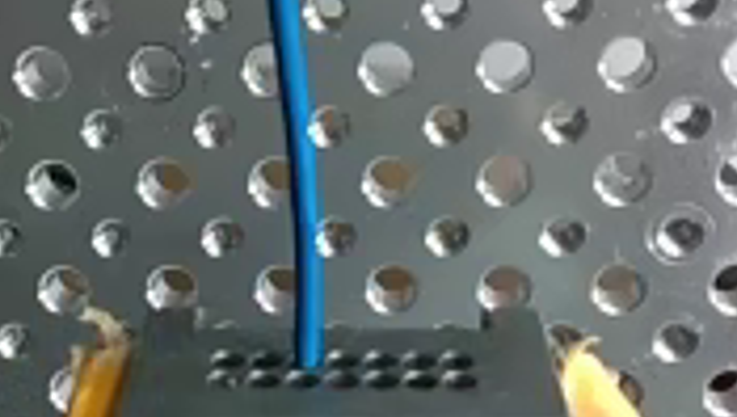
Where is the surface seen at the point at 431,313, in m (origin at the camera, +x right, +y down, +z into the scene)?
(0.011, 0.019, 0.229)

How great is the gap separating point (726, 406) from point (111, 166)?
12.0 cm

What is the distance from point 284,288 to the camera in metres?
0.23

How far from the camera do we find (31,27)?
0.22 metres

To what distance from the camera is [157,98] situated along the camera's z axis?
0.719 ft

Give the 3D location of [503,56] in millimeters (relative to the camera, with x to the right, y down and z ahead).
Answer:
(23, -26, 216)

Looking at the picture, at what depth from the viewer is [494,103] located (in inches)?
8.54

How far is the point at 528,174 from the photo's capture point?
22.2cm

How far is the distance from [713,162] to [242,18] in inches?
3.30

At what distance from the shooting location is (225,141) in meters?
0.22

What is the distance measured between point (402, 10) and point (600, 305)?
0.208ft

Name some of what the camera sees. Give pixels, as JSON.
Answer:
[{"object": "blue cable", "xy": [288, 2]}, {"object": "dark connector", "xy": [339, 414]}]

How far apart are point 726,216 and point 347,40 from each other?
7.2 cm

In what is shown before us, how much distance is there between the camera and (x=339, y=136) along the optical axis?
8.72 inches

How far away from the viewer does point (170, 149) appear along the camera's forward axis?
0.727 ft
